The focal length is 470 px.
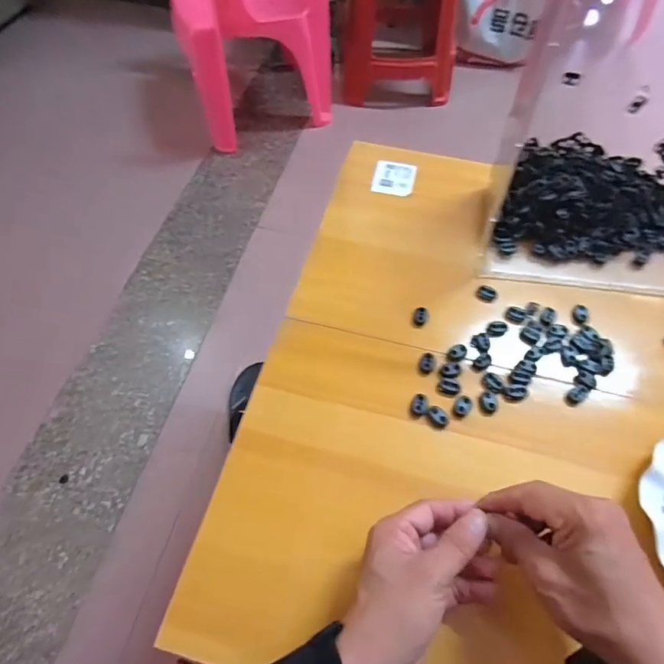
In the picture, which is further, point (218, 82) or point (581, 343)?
point (218, 82)

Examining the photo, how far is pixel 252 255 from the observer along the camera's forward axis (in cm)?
118.1

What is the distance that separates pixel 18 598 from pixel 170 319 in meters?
0.574

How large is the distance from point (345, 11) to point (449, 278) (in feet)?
4.937

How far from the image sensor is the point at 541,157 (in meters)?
0.520

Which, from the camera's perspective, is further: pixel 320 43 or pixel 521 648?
pixel 320 43

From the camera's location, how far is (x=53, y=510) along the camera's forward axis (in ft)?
2.780

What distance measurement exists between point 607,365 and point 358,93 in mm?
1436

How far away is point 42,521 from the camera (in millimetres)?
836

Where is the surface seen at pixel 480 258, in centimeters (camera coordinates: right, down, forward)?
(16.4, -8.1, 51.4)

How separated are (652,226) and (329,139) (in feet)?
3.717

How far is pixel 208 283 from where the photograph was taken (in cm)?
110.8

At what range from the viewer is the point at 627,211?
0.527 metres

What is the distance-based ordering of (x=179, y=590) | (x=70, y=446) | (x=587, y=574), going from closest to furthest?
(x=587, y=574)
(x=179, y=590)
(x=70, y=446)

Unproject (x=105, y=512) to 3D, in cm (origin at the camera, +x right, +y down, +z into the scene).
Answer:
(-41.4, 33.0, 85.1)

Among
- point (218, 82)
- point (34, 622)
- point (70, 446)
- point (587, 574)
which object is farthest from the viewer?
point (218, 82)

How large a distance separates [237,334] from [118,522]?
440mm

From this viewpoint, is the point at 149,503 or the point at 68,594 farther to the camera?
the point at 149,503

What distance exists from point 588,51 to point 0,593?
112.6 centimetres

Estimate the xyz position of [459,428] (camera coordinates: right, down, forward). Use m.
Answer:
(0.117, 0.088, 0.426)

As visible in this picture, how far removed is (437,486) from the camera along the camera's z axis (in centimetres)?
43.4

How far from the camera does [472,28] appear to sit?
5.075ft

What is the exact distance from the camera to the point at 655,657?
25.0cm
